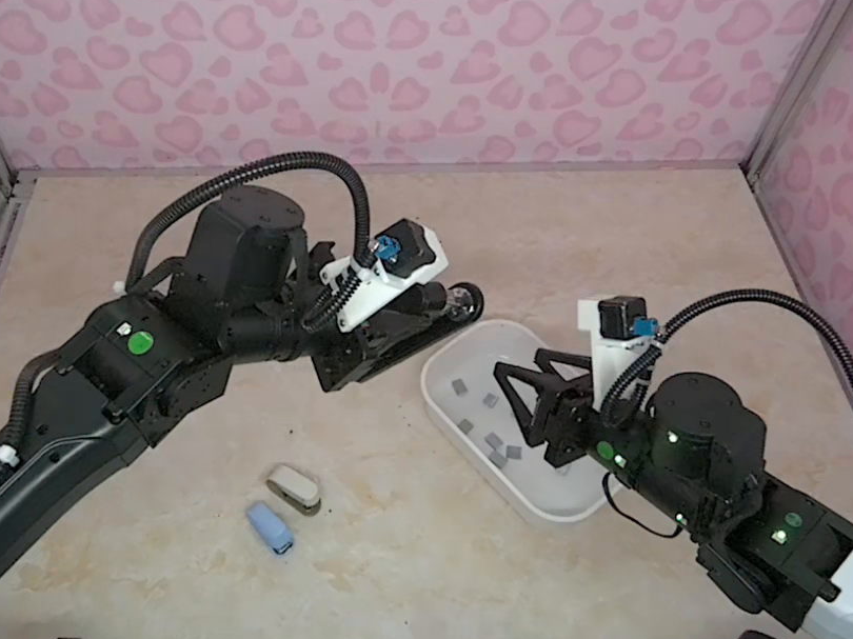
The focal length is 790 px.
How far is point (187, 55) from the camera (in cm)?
111.1
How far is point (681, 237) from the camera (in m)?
1.16
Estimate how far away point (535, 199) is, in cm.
120.1
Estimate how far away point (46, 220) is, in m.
1.19
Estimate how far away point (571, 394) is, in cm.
65.8
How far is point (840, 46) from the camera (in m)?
1.06
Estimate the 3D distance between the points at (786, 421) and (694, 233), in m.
0.30
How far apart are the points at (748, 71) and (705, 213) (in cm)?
21.3
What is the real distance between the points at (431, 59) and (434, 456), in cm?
54.4
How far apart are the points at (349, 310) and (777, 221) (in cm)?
94.2
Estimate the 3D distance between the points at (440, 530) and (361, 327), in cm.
41.3
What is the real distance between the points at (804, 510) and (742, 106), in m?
0.79
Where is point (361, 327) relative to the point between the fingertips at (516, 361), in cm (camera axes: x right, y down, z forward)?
-15.0, -5.1, -16.7
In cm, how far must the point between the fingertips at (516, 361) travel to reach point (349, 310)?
24.4
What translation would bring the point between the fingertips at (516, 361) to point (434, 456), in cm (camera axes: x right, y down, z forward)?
-5.4, 14.2, 19.2
